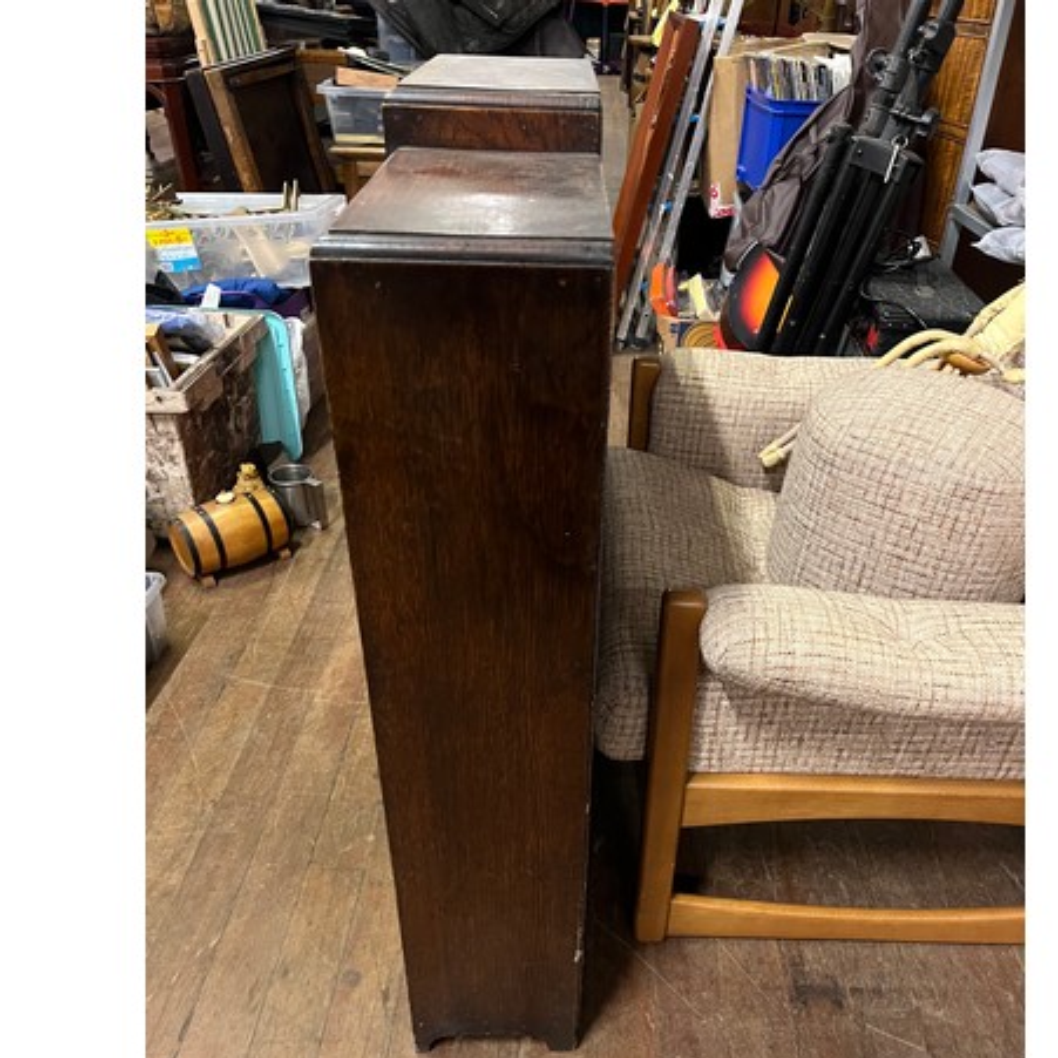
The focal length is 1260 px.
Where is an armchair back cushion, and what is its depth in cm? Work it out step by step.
Position in the image: (906, 491)
Edge pixels: (775, 514), (1023, 468)
Span in pixels = √((1023 − 775)² + (514 − 468)²) = 252 px
Physical span ≈ 31.1 cm
Depth = focal length × physical span ÷ span in pixels = 1260 × 31.1 ÷ 252 = 155.5 cm
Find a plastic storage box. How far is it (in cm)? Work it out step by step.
Position in the image: (240, 238)
Edge pixels: (146, 249), (331, 224)
Span in pixels = √((331 − 146)² + (249 − 224)²) = 187 px
Physical span ≈ 45.5 cm
Depth = focal length × physical span ÷ span in pixels = 1260 × 45.5 ÷ 187 = 306.6 cm
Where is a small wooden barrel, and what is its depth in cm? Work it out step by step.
Position in the image: (228, 533)
Edge pixels: (172, 547), (285, 514)
Span in pixels = √((285 − 172)² + (547 − 514)²) = 118 px
Physical span ≈ 22.4 cm
Depth = focal length × physical span ÷ span in pixels = 1260 × 22.4 ÷ 118 = 239.2 cm
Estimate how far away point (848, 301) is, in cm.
262.5
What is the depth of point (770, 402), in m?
1.995
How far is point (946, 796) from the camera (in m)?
1.645
